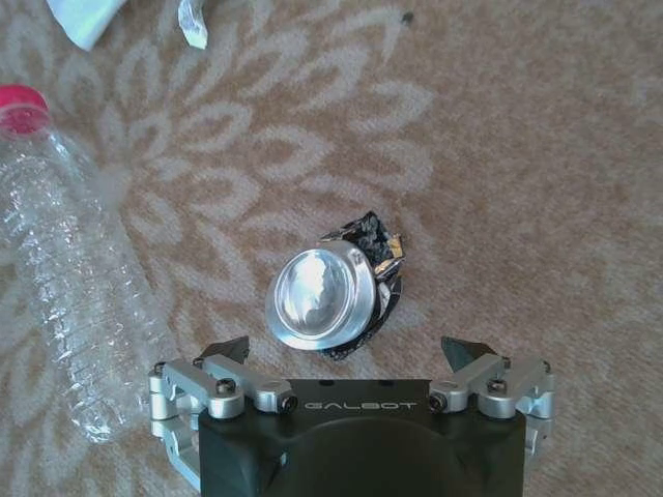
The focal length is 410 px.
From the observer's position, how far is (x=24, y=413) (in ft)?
0.881

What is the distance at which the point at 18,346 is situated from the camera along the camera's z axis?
0.276m

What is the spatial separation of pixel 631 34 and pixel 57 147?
1.224 feet

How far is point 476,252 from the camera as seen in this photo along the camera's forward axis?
240mm

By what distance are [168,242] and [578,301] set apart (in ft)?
0.834

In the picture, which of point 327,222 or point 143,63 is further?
point 143,63

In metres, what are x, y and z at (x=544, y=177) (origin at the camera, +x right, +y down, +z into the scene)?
(0.130, -0.044, 0.240)

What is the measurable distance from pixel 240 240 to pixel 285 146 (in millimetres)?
68

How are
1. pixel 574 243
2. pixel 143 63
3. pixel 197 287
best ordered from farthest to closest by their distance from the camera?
pixel 143 63 > pixel 197 287 > pixel 574 243

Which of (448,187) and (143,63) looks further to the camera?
(143,63)

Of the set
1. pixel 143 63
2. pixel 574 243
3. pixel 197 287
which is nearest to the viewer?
pixel 574 243

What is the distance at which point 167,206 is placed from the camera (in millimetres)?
273

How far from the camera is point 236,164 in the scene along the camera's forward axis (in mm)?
270

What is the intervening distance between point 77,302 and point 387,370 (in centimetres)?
18.7

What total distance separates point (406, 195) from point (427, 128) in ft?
0.147

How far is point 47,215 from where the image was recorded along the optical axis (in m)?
0.251

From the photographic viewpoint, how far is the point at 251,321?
254 millimetres

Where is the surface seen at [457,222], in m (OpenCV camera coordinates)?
(0.078, -0.018, 0.244)

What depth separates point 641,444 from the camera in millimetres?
214

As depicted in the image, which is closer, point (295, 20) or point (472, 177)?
point (472, 177)

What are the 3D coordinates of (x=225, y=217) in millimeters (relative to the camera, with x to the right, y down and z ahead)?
(-66, -22, 266)

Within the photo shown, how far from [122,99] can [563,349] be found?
33.0 cm

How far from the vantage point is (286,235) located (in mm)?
258
